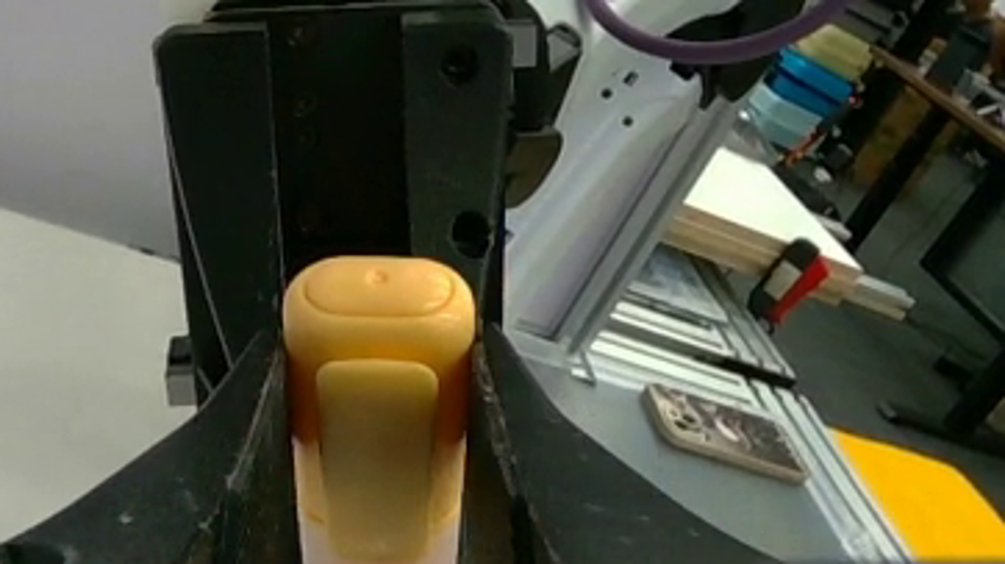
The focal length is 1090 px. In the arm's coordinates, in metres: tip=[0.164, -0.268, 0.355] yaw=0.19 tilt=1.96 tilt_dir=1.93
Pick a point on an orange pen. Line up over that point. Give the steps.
Orange pen: at (381, 329)
Spot straight below the gripper: (375, 352)
Gap right in the image: about -0.004 m
Gap up in the image: about -0.016 m (measured in the arm's xy plane; from this camera angle, the point appears above the landing spot)
Image right, in the arm's axes = (cos(yaw), sin(yaw)) = (cos(0.19), sin(0.19)) = (0.982, 0.189)
Image up, in the arm's axes = (-sin(yaw), cos(yaw)) = (-0.189, 0.982)
Move = gap right * image right + gap up * image up = -0.004 * (0.982, 0.189) + (-0.016) * (-0.189, 0.982) = (-0.001, -0.016) m
Goal = tip + move = (0.164, -0.268) + (-0.001, -0.016) = (0.163, -0.284) m
Distance to move = sqrt((-0.001)^2 + (-0.016)^2) = 0.016 m
Already lined up (within 0.02 m)? 0.016 < 0.02, so yes
